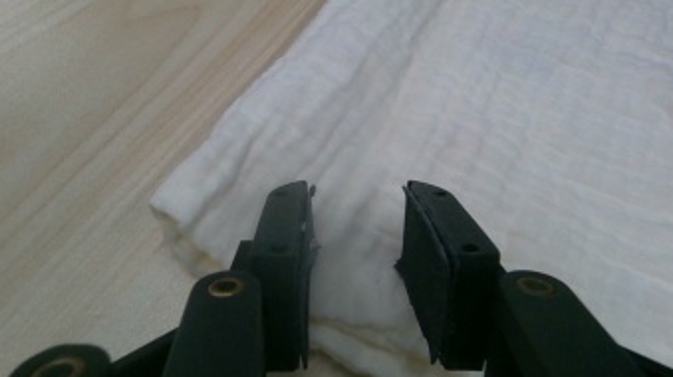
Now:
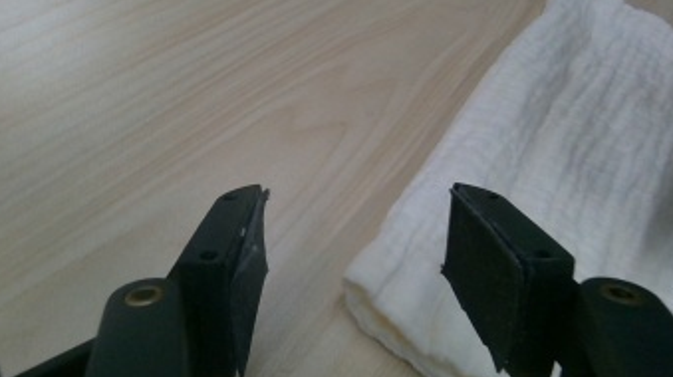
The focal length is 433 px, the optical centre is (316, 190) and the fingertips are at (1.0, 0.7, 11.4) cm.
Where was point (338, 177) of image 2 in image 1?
[185, 70]
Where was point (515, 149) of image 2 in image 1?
[406, 24]
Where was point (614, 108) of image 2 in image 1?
out of view
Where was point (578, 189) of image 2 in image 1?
[490, 68]
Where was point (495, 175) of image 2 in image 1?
[376, 57]
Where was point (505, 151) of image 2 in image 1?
[392, 26]
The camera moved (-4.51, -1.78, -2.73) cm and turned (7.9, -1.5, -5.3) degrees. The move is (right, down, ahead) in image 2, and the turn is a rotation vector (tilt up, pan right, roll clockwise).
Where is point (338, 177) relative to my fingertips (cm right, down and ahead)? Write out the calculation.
Match in image 1: (185, 70)
Lens distortion: small
Corrected for the turn = (185, 70) rotated by (-7.9, 1.5, 5.3) degrees = (209, 122)
Disparity in x = 209 − 338 = -129 px
Pixels from centre = 209 − 316 = -107 px
Depth = (focal length × move right − pixels from centre × move ahead) ÷ disparity = (433 × (-4.51) − (-107) × (-2.73)) ÷ (-129) = (-1952.83 − 292.11) ÷ (-129) = -2244.94 ÷ (-129) = 17.4 cm
Right of the camera = (x − centre x) × depth ÷ focal length = (338 − 316) × 17.4 ÷ 433 = 0.9 cm
Down from the camera = (y − centre y) × depth ÷ focal length = (177 − 190) × 17.4 ÷ 433 = -0.5 cm
Offset = (right, down, depth) − fingertips = (0.9, -0.5, 17.4) − (1.0, 0.7, 11.4) = (-0.1, -1.2, 6.0) cm
Between the fingers? no
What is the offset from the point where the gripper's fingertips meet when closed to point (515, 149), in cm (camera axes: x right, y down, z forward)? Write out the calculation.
Match in image 1: (406, 24)
Lens distortion: small
Corrected for the turn = (406, 24) rotated by (-7.9, 1.5, 5.3) degrees = (426, 98)
Disparity in x = 426 − 515 = -89 px
Pixels from centre = 426 − 316 = 110 px
Depth = (focal length × move right − pixels from centre × move ahead) ÷ disparity = (433 × (-4.51) − 110 × (-2.73)) ÷ (-89) = (-1952.83 − (-300.3)) ÷ (-89) = -1652.53 ÷ (-89) = 18.6 cm
Right of the camera = (x − centre x) × depth ÷ focal length = (515 − 316) × 18.6 ÷ 433 = 8.5 cm
Down from the camera = (y − centre y) × depth ÷ focal length = (149 − 190) × 18.6 ÷ 433 = -1.8 cm
Offset = (right, down, depth) − fingertips = (8.5, -1.8, 18.6) − (1.0, 0.7, 11.4) = (7.5, -2.5, 7.2) cm
Between the fingers? no
